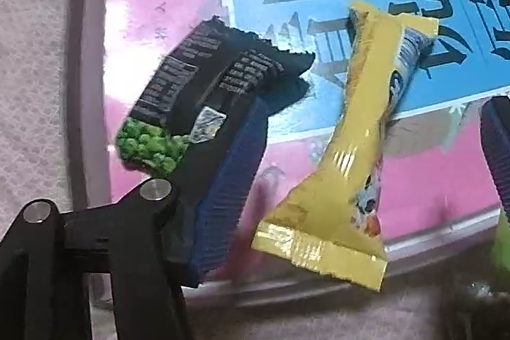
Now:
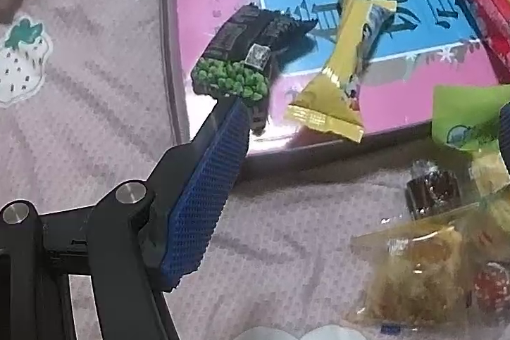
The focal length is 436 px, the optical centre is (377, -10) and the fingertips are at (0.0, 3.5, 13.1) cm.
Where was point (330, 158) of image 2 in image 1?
[337, 295]
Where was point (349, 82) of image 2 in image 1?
[365, 188]
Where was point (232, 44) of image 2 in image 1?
[173, 103]
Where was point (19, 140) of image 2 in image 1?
out of view
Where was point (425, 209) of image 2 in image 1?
out of view
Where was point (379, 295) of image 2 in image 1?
out of view
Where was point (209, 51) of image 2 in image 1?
[140, 107]
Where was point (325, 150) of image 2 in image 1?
[326, 294]
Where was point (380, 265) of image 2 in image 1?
out of view
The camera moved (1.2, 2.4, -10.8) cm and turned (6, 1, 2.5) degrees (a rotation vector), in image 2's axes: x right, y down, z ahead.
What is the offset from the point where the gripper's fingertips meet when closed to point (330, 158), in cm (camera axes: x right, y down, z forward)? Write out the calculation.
Match in image 1: (337, 295)
Lens distortion: too large to triangulate
Depth by eye ~ 21.9 cm
Right of the camera ~ -2.5 cm
Down from the camera ~ 8.9 cm
Offset = (right, down, depth) - fingertips = (-2.5, 8.9, 21.9) - (0.0, 3.5, 13.1) = (-2.5, 5.4, 8.8) cm
Would the fingertips close on that exact spot? no
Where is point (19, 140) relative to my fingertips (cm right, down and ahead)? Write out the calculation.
Match in image 1: out of view, so can't triangulate
Depth by eye ~ 17.4 cm
Right of the camera ~ -20.4 cm
Down from the camera ~ 8.5 cm
Offset = (right, down, depth) - fingertips = (-20.4, 8.5, 17.4) - (0.0, 3.5, 13.1) = (-20.4, 5.0, 4.3) cm
Would the fingertips close on that exact spot? no
